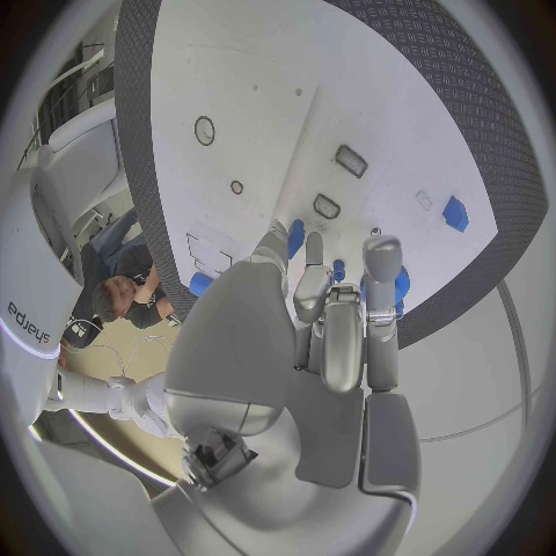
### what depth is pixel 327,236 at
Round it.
The z-distance from the camera to pixel 327,236 is 14 cm.

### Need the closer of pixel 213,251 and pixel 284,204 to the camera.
In this photo, of pixel 213,251 and pixel 284,204, the one closer to the camera is pixel 284,204.

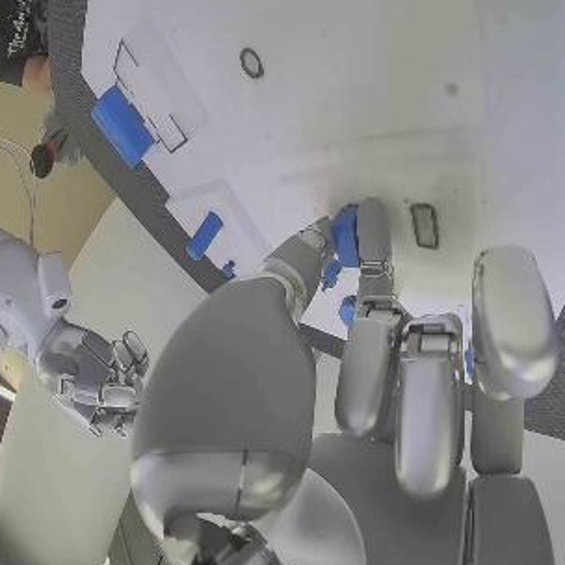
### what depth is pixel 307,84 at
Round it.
The z-distance from the camera to pixel 307,84 is 9 cm.

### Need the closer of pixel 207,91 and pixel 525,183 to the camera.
In this photo, of pixel 207,91 and pixel 525,183, the one closer to the camera is pixel 525,183.

